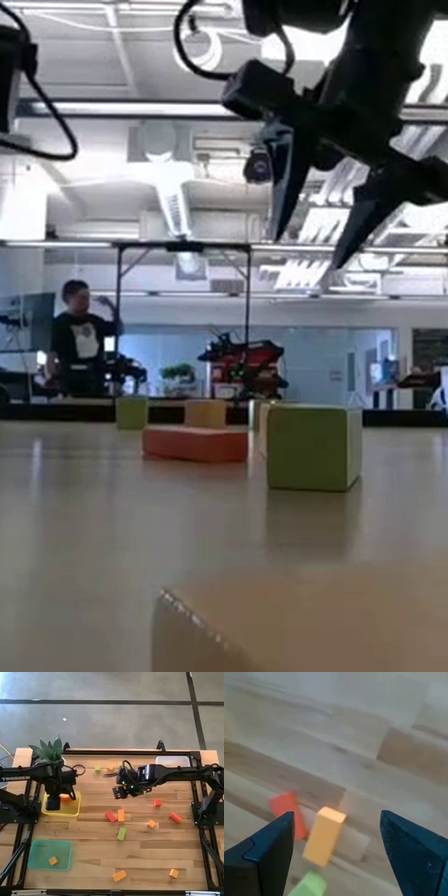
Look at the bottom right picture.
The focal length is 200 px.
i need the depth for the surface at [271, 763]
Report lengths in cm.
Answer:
about 26.2 cm
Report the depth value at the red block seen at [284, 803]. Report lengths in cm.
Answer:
about 25.0 cm
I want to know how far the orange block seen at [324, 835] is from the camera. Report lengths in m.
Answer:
about 0.227 m
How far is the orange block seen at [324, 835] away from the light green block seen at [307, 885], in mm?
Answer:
about 72 mm
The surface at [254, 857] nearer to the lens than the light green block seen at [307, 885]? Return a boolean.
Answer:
true
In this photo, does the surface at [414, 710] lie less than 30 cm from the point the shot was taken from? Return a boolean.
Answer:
true
